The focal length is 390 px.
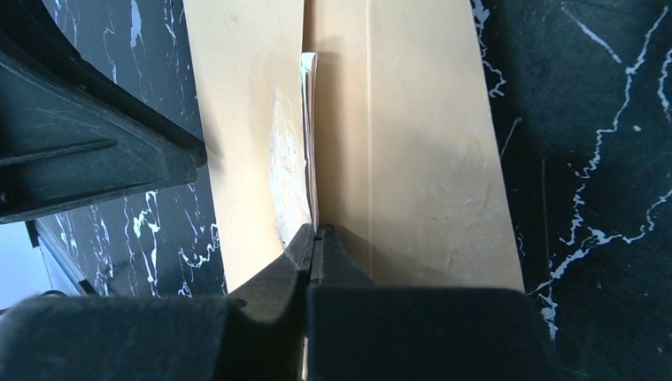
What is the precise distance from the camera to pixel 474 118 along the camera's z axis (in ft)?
0.34

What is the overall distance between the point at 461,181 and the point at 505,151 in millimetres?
15

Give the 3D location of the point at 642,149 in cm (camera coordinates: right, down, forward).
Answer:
(6.8, -0.9, 8.4)

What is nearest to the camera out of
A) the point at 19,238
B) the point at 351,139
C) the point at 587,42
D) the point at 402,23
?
the point at 587,42

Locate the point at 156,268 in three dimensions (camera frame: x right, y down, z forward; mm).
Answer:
(-144, 63, 308)

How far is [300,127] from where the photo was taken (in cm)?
14.5

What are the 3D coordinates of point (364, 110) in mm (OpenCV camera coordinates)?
(9, -26, 127)

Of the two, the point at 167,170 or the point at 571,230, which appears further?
the point at 167,170

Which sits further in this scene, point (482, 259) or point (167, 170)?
point (167, 170)

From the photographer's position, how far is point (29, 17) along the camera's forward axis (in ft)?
0.55

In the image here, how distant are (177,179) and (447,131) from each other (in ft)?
0.40

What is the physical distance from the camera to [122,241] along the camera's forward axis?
0.34 meters

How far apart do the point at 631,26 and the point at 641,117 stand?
19 mm

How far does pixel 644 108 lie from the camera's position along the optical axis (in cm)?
8.1

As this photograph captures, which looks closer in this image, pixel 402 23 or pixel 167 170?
pixel 402 23

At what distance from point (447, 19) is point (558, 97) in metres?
0.03

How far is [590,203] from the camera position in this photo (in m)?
0.09

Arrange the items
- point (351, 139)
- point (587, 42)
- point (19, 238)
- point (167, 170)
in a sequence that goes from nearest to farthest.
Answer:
point (587, 42) → point (351, 139) → point (167, 170) → point (19, 238)

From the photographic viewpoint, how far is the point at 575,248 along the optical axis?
0.10 m

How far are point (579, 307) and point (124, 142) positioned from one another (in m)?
0.17

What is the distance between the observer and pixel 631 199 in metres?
0.09

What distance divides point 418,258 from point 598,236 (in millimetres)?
53

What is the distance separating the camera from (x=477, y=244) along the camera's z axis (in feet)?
0.38
